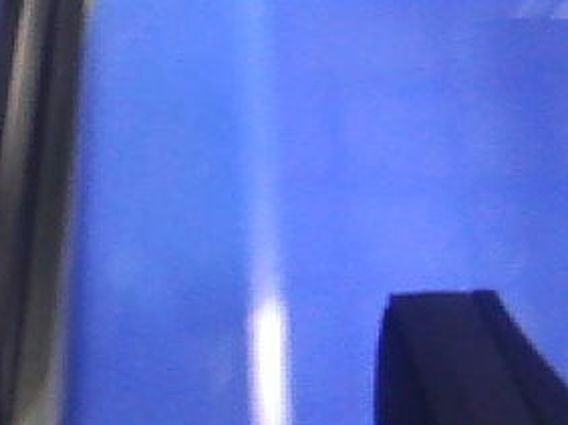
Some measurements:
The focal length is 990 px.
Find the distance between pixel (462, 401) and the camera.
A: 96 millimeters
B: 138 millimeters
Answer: A
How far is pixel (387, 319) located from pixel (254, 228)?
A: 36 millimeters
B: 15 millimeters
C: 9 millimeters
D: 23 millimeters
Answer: A
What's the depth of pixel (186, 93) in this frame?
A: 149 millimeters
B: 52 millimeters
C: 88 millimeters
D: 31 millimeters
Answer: A
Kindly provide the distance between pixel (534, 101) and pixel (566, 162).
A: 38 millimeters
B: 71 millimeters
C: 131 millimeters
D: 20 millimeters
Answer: D
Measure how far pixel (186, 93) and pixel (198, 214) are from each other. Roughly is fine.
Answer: 20 millimeters
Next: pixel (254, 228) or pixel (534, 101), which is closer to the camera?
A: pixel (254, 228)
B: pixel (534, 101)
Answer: A
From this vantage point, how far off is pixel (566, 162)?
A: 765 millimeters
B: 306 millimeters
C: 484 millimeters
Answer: B
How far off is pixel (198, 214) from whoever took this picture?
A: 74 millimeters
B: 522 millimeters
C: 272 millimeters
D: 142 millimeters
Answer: D
